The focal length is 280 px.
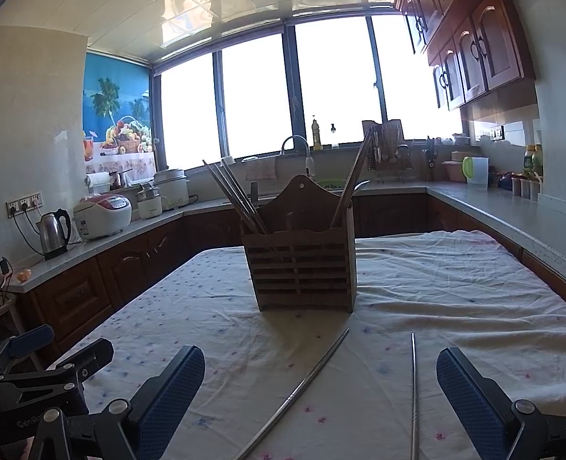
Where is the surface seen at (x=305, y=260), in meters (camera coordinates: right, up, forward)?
(0.030, -0.039, 0.364)

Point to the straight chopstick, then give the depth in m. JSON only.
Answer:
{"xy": [414, 427], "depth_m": 0.158}

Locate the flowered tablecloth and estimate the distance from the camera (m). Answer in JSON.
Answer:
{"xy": [472, 300], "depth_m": 0.316}

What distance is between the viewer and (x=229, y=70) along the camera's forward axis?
7.107 ft

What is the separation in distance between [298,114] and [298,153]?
1.278 feet

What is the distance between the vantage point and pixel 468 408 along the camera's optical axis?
0.059 meters

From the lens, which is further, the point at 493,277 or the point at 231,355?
the point at 493,277

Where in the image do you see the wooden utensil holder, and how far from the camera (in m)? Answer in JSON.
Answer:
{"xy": [304, 273], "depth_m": 0.370}

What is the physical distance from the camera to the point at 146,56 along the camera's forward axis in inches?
81.32

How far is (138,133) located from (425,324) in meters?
2.588

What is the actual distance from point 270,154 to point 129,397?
6.938ft

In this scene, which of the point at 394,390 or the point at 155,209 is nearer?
the point at 394,390

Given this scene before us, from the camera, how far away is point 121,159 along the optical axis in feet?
6.466

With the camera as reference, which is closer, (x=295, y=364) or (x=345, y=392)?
(x=345, y=392)

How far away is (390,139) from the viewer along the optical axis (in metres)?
1.603

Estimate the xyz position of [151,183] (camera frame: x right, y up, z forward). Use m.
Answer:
(-1.007, 0.372, 1.952)

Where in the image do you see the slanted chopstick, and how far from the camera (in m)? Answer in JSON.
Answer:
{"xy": [286, 404], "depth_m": 0.211}

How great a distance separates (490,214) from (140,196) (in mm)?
1838

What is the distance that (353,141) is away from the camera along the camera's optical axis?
6.598 feet

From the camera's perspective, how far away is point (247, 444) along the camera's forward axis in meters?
0.173

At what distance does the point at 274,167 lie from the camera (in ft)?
6.627
